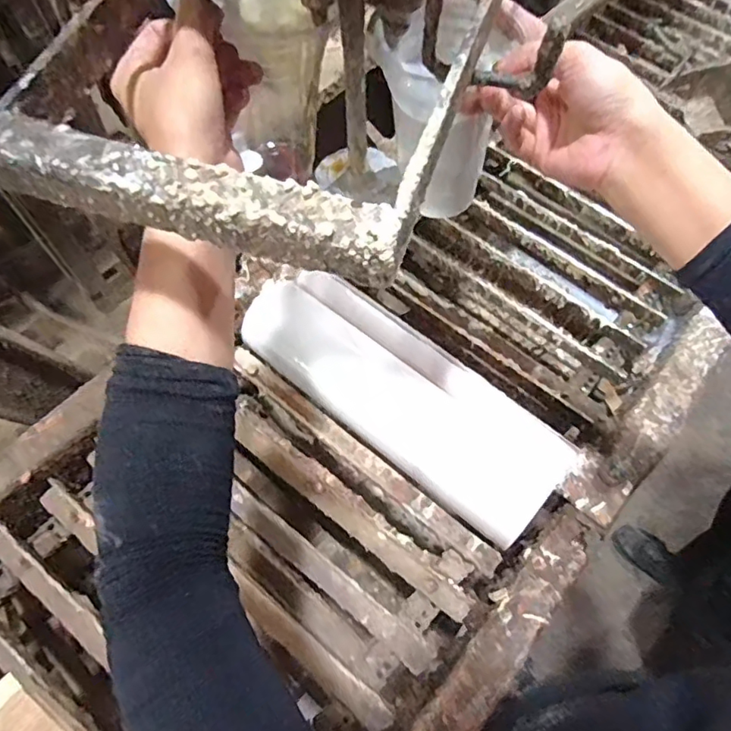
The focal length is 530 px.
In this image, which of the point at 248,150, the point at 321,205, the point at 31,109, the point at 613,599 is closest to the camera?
the point at 321,205

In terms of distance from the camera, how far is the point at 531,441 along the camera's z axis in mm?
637

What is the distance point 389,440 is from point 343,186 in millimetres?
321

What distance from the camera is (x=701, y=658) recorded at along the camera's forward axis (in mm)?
944

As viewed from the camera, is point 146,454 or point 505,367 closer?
point 146,454

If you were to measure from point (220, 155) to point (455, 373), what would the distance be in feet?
1.45

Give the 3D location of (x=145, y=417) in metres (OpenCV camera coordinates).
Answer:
(-0.115, 0.029, 0.291)

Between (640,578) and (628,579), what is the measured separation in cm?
3.5

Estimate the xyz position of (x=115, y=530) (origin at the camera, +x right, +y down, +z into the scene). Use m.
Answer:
(-0.125, 0.085, 0.276)

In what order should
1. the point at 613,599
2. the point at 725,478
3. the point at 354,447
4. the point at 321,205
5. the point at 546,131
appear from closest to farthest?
the point at 321,205 < the point at 546,131 < the point at 354,447 < the point at 613,599 < the point at 725,478

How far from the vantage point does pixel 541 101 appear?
375 mm

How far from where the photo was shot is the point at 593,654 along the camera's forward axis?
4.339ft

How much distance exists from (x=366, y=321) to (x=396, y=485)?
231mm

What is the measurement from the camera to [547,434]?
64.1cm

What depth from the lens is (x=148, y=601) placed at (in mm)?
259

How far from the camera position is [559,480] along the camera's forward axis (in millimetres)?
606

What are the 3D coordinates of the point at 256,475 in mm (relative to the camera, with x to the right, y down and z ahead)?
(-147, 156, 737)

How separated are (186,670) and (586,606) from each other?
143.9 cm

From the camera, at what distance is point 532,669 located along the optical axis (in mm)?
1284

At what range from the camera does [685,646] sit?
99.6 centimetres

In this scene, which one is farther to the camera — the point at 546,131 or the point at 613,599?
the point at 613,599

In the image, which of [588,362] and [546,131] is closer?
[546,131]

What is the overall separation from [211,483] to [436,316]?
1.623ft
